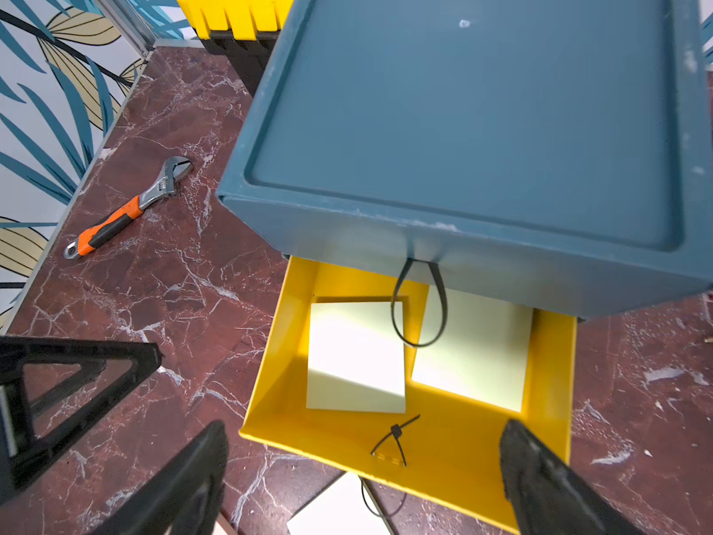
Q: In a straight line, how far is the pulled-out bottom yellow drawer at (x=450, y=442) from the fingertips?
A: 0.15 metres
